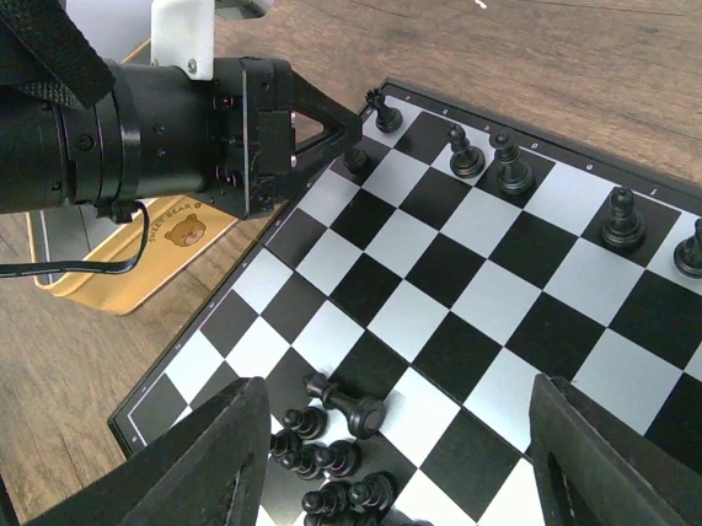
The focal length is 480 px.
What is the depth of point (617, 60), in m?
0.282
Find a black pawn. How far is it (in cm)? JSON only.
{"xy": [364, 412], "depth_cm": 21.0}
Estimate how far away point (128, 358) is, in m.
0.327
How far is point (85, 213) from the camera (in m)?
0.417
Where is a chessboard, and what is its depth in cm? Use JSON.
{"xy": [419, 283], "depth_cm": 24.7}
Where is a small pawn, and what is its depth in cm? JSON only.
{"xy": [310, 423], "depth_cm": 22.8}
